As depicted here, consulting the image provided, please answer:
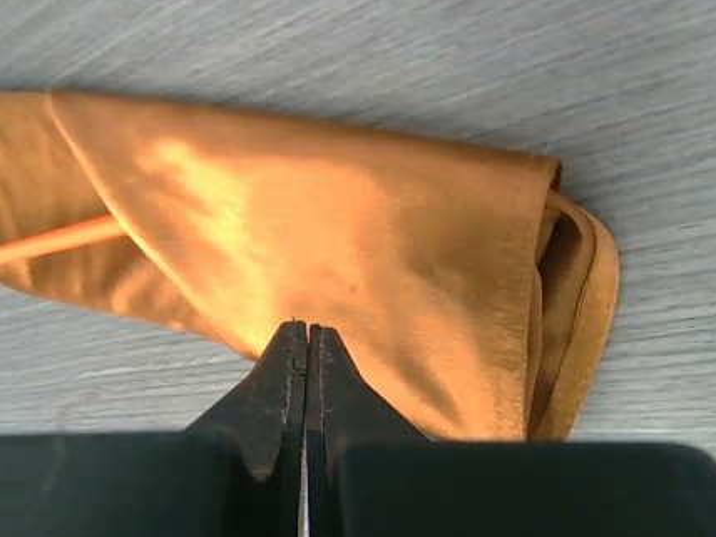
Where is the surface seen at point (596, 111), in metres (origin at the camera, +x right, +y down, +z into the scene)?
(0.056, -0.037, 0.156)

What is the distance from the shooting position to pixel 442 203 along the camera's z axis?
0.526 ft

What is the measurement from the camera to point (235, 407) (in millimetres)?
93

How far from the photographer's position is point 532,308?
15.6 centimetres

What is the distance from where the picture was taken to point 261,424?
87 millimetres

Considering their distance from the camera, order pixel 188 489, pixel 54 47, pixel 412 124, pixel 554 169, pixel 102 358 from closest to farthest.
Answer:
pixel 188 489 < pixel 554 169 < pixel 412 124 < pixel 54 47 < pixel 102 358

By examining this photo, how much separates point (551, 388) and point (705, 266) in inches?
1.82

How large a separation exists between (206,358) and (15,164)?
0.349ft

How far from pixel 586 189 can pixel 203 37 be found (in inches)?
5.02

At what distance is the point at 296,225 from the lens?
18.2 cm

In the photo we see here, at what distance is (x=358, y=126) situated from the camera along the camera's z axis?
0.182 metres

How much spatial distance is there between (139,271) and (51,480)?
0.680 ft

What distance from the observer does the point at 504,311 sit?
158 millimetres

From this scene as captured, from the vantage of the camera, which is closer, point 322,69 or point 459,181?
point 459,181

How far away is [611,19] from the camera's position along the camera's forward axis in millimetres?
150

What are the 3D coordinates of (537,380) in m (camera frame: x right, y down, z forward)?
(0.045, 0.028, 0.168)

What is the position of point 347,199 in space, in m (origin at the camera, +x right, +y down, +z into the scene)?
(-0.003, -0.018, 0.173)

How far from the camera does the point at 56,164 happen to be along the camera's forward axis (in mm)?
236

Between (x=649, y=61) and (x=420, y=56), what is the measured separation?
5.6 cm

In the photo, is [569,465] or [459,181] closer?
[569,465]

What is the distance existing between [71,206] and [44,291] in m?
0.043

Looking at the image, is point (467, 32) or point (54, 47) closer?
point (467, 32)

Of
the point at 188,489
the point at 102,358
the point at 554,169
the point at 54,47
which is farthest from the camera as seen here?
the point at 102,358
